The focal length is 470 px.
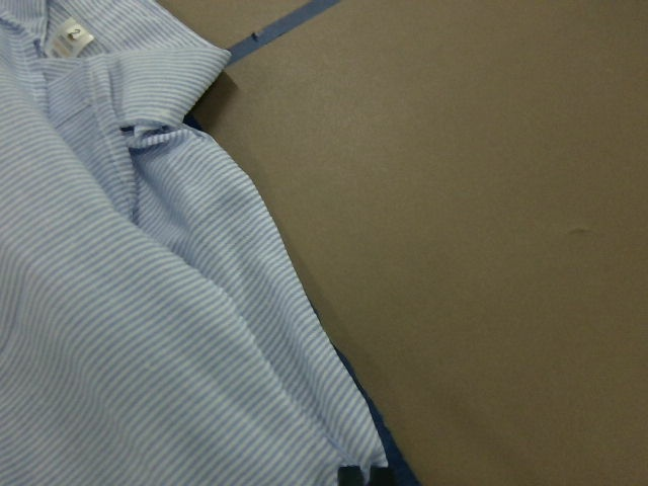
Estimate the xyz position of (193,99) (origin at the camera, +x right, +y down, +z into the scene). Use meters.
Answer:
(-0.059, -0.063, 0.209)

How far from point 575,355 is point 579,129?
0.304 ft

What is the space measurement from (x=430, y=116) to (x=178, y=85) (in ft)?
0.37

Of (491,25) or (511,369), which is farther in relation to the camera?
(491,25)

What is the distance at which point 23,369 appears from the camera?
16.7 cm

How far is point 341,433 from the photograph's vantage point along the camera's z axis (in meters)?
0.15

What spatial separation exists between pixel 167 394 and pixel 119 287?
3.9 cm

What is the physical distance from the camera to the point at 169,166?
0.20 m

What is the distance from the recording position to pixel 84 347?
155mm

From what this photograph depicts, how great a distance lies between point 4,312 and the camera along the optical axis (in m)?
0.17

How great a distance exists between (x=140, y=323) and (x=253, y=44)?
5.70 inches

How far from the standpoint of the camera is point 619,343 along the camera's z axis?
0.16 meters

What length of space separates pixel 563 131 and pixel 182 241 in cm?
16.1

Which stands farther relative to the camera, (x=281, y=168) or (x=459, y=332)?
(x=281, y=168)

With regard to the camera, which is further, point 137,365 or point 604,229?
point 604,229

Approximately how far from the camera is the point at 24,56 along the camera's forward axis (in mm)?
236

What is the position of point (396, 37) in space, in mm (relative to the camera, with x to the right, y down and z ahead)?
(33, -95, 218)

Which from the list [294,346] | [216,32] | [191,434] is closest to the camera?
[191,434]

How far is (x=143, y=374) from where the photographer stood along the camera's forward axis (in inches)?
6.02

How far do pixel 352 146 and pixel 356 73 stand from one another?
0.123ft

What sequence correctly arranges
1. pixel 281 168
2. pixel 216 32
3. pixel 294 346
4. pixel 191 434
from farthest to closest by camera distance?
pixel 216 32 → pixel 281 168 → pixel 294 346 → pixel 191 434

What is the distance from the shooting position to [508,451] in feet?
0.51

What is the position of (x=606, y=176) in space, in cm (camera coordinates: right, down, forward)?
(11.1, -2.6, 18.4)
